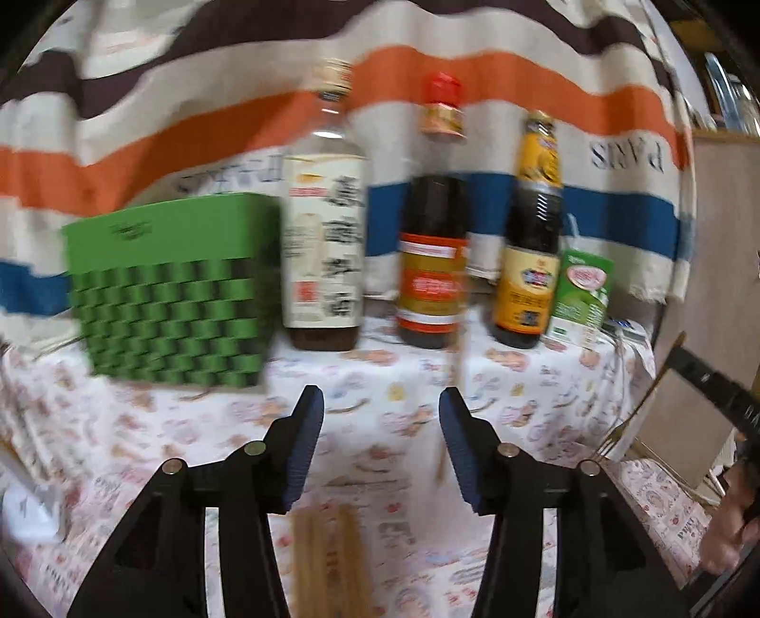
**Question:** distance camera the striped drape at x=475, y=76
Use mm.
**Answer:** 209 mm.

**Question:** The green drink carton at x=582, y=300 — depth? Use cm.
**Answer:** 27.4 cm.

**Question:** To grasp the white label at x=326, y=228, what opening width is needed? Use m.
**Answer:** 0.064 m.

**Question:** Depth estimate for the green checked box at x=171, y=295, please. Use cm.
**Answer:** 15.6 cm.

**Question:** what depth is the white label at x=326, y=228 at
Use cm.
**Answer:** 21.2 cm.

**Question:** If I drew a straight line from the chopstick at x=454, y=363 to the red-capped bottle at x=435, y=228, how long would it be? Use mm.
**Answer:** 116 mm.

